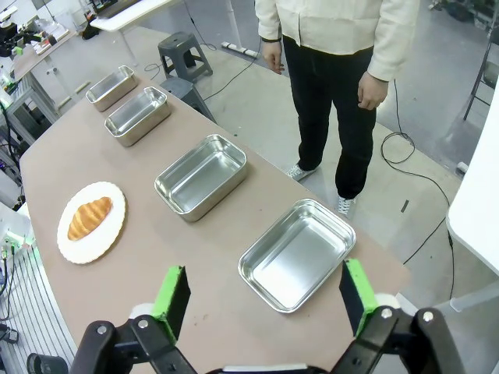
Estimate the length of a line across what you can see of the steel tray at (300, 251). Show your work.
Physical size ≈ 19.1 cm
Edges: (258, 293), (336, 216)
Size in the image = √((336 − 258)² + (293 − 216)²) = 110 px
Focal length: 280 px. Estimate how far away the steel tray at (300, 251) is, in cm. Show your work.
Distance = focal length × physical size / size in the image = 280 × 19.1 / 110 = 48.6 cm
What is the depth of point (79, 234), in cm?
58.5
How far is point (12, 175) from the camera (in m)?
1.949
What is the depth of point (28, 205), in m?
0.714
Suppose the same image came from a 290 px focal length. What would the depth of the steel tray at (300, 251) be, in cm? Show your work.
Distance = focal length × physical size / size in the image = 290 × 19.1 / 110 = 50.4 cm
